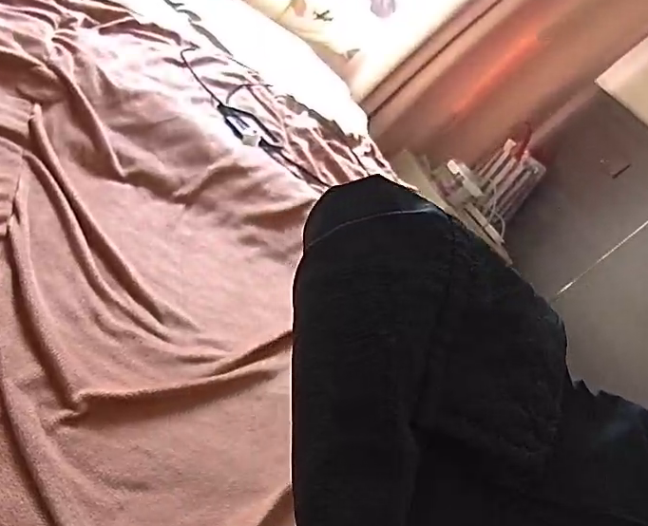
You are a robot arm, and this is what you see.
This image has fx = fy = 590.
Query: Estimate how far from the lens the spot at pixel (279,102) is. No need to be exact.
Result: It's about 3ft away.
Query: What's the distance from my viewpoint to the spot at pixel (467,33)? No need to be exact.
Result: Close to 5ft.
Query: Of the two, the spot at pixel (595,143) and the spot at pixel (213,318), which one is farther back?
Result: I think the spot at pixel (595,143).
